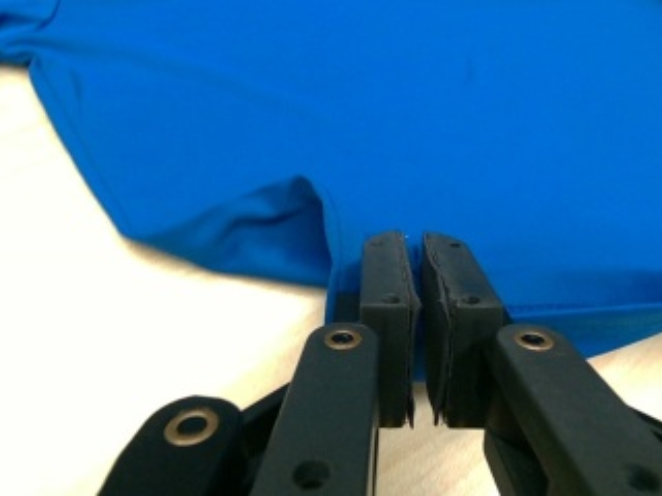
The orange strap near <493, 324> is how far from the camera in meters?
Not found.
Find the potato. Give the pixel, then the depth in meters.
Not in the image.
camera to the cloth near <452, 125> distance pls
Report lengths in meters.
0.183
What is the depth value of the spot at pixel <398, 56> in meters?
0.204
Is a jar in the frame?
No.
